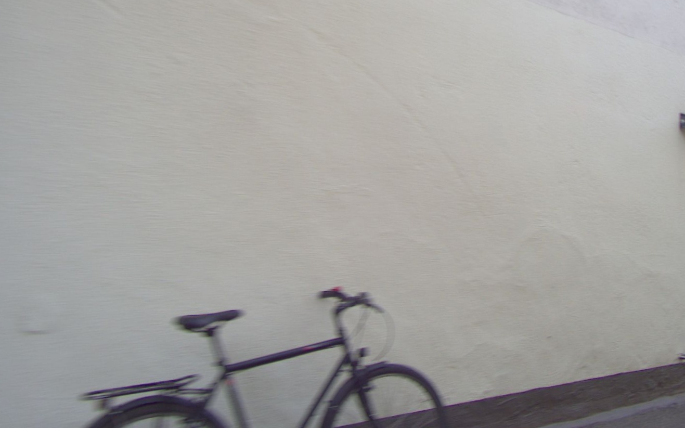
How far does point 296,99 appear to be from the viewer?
8.90 ft

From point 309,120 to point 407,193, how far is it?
2.40 feet

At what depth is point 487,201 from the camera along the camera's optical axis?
3309mm

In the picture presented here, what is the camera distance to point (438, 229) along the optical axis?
3139 mm

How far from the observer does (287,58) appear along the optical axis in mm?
2689

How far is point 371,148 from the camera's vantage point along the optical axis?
2932mm

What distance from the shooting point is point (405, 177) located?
3.04 m

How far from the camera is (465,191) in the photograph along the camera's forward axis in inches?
127

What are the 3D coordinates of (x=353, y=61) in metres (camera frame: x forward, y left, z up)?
(2.86, -0.07, 0.82)

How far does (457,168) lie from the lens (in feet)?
10.4

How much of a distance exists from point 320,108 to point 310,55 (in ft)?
0.87

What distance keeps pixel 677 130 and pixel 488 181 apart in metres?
2.26

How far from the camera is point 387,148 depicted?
9.80 feet

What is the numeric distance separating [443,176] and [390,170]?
1.28 feet

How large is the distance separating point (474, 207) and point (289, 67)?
144 cm

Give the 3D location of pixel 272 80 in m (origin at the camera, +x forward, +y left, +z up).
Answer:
(2.65, 0.35, 0.66)

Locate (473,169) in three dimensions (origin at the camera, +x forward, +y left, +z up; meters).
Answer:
(3.23, -0.84, 0.27)
